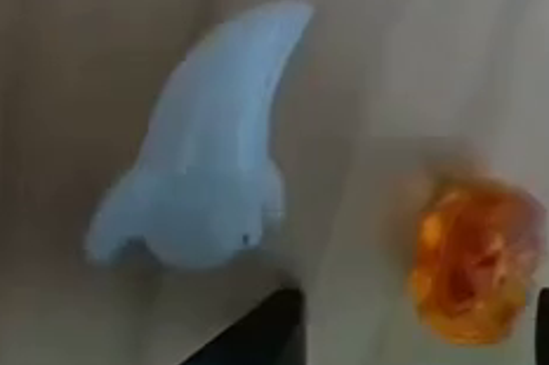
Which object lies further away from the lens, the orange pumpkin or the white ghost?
orange pumpkin
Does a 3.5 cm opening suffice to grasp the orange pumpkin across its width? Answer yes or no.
Yes.
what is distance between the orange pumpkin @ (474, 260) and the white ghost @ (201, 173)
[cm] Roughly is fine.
4
